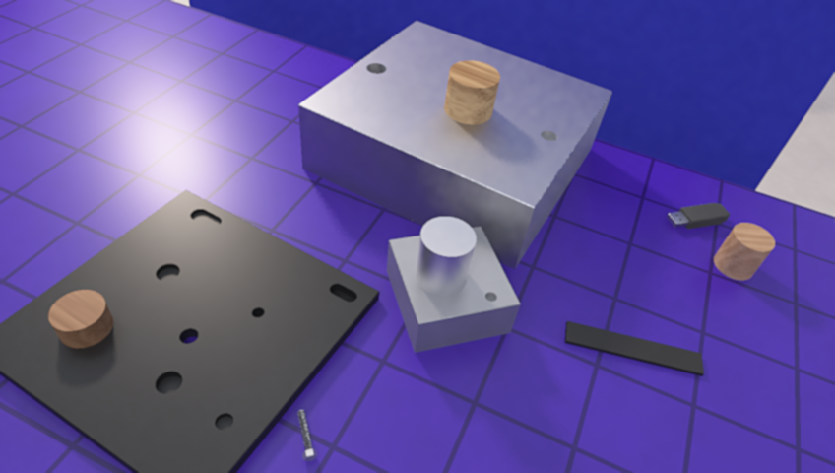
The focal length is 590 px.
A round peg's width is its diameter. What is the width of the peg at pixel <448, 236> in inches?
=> 1.3
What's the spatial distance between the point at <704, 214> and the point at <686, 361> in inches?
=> 5.6
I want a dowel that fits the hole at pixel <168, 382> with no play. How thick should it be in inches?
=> 0.6
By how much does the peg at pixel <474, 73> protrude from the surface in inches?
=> 1.2
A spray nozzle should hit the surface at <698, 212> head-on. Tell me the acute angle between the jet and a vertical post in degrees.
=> 0
